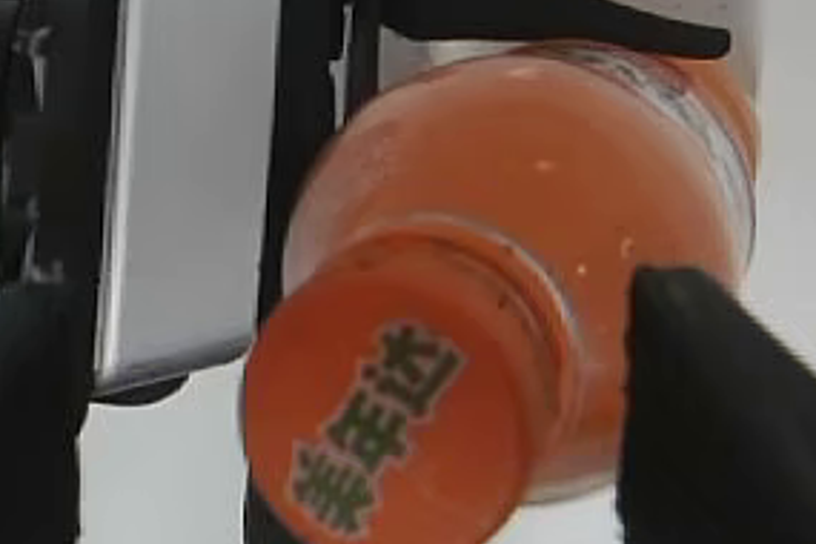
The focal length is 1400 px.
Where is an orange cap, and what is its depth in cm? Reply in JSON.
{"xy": [396, 376], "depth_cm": 13.1}
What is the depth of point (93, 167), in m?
0.194
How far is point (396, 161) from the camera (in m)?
0.171
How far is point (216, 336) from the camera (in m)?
0.198
